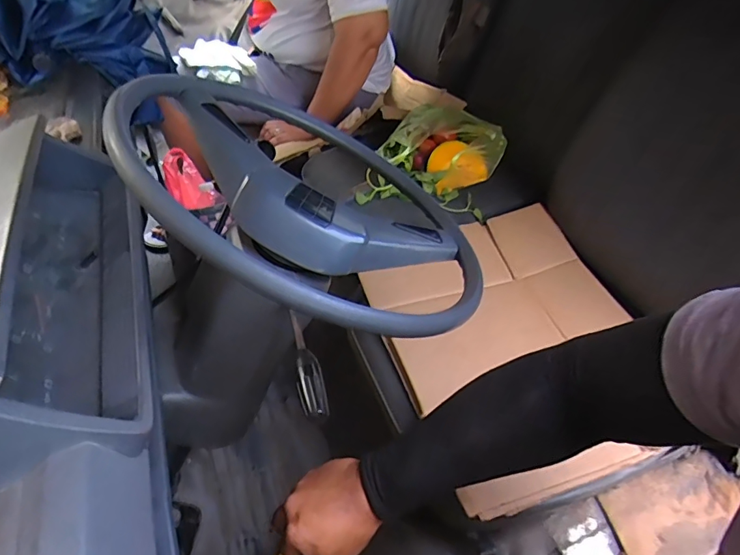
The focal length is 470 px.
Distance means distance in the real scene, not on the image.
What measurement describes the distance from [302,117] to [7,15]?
0.487 metres

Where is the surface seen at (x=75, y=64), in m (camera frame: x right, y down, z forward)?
(-0.473, -0.342, 0.751)

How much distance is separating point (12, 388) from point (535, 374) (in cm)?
45.0

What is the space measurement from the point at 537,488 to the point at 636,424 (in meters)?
0.255

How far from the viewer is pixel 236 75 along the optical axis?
1.184m

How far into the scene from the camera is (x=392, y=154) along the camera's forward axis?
926 millimetres

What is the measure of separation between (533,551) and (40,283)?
697mm

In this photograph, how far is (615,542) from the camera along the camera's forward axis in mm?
665

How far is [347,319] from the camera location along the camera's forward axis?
33.3cm

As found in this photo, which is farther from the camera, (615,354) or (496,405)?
(496,405)

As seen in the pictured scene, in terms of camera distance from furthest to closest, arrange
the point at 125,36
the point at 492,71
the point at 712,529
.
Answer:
1. the point at 492,71
2. the point at 125,36
3. the point at 712,529

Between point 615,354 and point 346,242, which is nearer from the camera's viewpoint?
point 615,354

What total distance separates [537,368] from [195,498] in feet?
2.663

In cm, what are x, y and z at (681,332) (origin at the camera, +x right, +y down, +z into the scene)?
(20.8, 3.7, 31.6)

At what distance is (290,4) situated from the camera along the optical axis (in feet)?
3.629

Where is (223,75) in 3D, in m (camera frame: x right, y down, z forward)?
(-0.366, -0.505, 1.175)

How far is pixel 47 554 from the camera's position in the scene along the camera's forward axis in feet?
0.911

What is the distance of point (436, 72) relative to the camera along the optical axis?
1219 millimetres

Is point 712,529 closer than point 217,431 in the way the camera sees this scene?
No

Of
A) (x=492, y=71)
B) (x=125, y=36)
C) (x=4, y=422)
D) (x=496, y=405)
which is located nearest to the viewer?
(x=4, y=422)

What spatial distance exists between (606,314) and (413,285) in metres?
0.325

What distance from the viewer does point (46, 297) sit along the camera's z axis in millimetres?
462

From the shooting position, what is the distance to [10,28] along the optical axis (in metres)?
0.694
